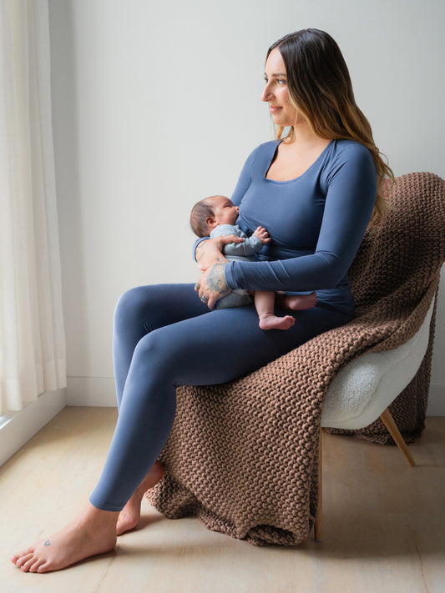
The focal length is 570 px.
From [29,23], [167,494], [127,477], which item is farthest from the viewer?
[29,23]

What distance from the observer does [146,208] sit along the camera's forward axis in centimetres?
217

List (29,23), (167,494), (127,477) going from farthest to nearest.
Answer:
(29,23)
(167,494)
(127,477)

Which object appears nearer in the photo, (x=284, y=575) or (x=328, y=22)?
(x=284, y=575)

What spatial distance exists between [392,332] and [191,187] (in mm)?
1072

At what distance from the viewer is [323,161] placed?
144 cm

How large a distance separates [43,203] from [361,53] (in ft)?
3.96

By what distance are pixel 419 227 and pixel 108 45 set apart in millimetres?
1274

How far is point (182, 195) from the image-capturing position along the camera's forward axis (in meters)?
2.14

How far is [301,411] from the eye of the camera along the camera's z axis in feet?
4.09

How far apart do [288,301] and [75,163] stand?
115 cm

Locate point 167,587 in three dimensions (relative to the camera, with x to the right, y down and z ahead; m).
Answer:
(-0.12, 0.63, 1.24)

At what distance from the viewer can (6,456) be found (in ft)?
5.92

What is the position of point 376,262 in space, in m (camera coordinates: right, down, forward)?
(0.46, -0.10, 1.71)

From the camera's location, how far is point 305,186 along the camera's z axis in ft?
4.74

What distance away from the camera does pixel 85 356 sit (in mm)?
2291

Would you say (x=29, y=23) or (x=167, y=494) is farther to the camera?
(x=29, y=23)

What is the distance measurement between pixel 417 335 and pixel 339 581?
0.60 meters

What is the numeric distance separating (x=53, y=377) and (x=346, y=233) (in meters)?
1.24

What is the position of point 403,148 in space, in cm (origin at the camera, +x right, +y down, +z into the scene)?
(64, -52, 202)

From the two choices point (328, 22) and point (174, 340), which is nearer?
point (174, 340)

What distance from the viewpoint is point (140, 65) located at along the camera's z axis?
207cm

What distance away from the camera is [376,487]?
65.8 inches
